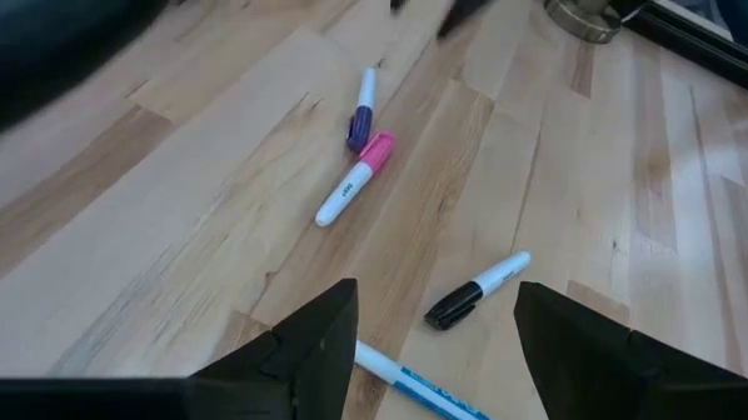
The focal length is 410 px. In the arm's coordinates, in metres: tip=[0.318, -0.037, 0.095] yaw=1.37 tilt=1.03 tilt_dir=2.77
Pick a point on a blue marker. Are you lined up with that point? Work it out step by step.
Blue marker: at (425, 394)
Going straight down, the gripper lands at: (366, 401)
Gap right in the image ≈ 0.026 m
Gap up in the image ≈ 0.002 m
Image right, in the arm's axes = (cos(yaw), sin(yaw)) = (cos(1.37), sin(1.37)) = (0.199, 0.980)
Image up, in the arm's axes = (-sin(yaw), cos(yaw)) = (-0.980, 0.199)
Move = gap right × image right + gap up × image up = 0.026 × (0.199, 0.980) + 0.002 × (-0.980, 0.199) = (0.003, 0.026) m
New position = tip + move = (0.318, -0.037) + (0.003, 0.026) = (0.321, -0.011) m
Length of the move = √(0.003² + 0.026²) = 0.026 m
Lined up (within 0.02 m)? 0.026 ≥ 0.02, so no
